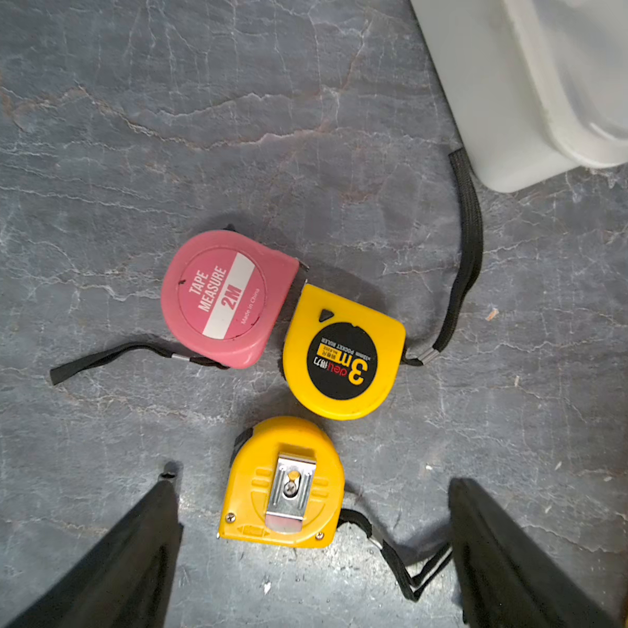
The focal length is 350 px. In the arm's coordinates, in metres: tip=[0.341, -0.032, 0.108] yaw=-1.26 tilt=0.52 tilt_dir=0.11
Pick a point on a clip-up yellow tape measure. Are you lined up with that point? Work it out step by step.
Clip-up yellow tape measure: pixel (280, 484)
Spot straight below the gripper: (291, 419)
Offset right in the image ≈ -0.005 m
Offset up in the image ≈ -0.027 m
Image right, in the arm's axes = (cos(yaw), sin(yaw)) = (cos(-1.26), sin(-1.26)) = (0.306, -0.952)
Image up, in the arm's axes = (-sin(yaw), cos(yaw)) = (0.952, 0.306)
Move = offset right × image right + offset up × image up = -0.005 × (0.306, -0.952) + (-0.027) × (0.952, 0.306) = (-0.027, -0.004) m
Goal = tip + move = (0.341, -0.032) + (-0.027, -0.004) = (0.314, -0.036) m
Length of the move = √((-0.027)² + (-0.004)²) = 0.027 m
Lined up (within 0.02 m)? 0.027 ≥ 0.02, so no
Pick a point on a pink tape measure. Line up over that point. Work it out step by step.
Pink tape measure: pixel (223, 298)
Spot straight below the gripper: (291, 419)
Offset right in the image ≈ -0.033 m
Offset up in the image ≈ 0.057 m
Image right, in the arm's axes = (cos(yaw), sin(yaw)) = (cos(-1.26), sin(-1.26)) = (0.306, -0.952)
Image up, in the arm's axes = (-sin(yaw), cos(yaw)) = (0.952, 0.306)
Move = offset right × image right + offset up × image up = -0.033 × (0.306, -0.952) + 0.057 × (0.952, 0.306) = (0.044, 0.049) m
Goal = tip + move = (0.341, -0.032) + (0.044, 0.049) = (0.385, 0.017) m
Length of the move = √(0.044² + 0.049²) = 0.066 m
Already lined up (within 0.02 m)? 0.066 ≥ 0.02, so no
